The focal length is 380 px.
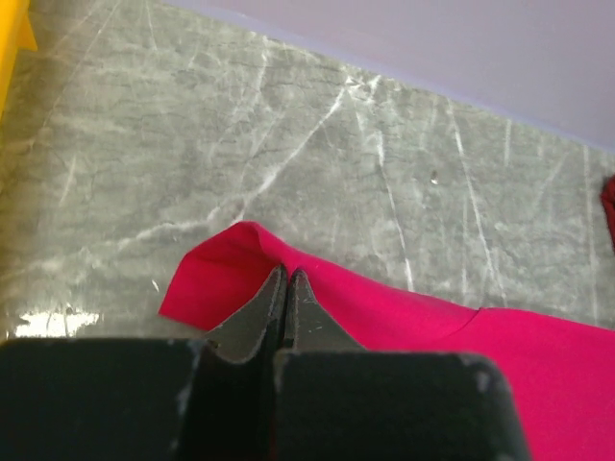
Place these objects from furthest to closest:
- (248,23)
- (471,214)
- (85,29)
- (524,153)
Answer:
(524,153)
(471,214)
(248,23)
(85,29)

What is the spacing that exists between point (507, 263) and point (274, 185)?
0.240 m

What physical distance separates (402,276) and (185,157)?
0.590 ft

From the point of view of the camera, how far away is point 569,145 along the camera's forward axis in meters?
0.456

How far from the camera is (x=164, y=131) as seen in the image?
0.769 ft

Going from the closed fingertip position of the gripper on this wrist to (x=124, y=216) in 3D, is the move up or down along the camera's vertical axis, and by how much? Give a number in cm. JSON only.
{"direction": "up", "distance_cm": 2.7}

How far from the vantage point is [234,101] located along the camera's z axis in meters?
0.262

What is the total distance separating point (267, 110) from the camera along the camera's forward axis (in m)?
0.272

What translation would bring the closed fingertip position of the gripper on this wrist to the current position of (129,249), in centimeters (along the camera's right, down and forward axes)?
(-9.3, -0.9, 6.0)

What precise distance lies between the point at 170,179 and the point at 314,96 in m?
0.133

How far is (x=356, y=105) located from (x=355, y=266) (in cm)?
13.6

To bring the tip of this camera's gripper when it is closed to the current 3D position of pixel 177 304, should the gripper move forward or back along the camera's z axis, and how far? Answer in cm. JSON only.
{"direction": "forward", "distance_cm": 6.2}

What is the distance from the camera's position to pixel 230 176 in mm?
247

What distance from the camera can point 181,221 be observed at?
0.742ft

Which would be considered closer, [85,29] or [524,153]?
[85,29]

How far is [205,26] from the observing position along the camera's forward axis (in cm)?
26.5

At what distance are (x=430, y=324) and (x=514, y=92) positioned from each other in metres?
0.263

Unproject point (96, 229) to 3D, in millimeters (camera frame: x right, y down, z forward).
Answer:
(-115, -2, 205)

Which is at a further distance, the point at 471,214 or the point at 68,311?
the point at 471,214

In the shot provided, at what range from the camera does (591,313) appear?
396 millimetres

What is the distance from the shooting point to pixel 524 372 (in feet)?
1.113

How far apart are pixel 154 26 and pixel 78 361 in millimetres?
273

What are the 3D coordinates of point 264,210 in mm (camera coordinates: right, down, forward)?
(-28, -15, 253)

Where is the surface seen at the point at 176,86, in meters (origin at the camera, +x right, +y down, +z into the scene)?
(-0.085, -0.096, 0.244)

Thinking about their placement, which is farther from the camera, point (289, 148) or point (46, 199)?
point (289, 148)

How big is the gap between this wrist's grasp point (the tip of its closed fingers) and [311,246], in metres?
0.114

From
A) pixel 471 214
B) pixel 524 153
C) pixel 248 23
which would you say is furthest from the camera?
pixel 524 153
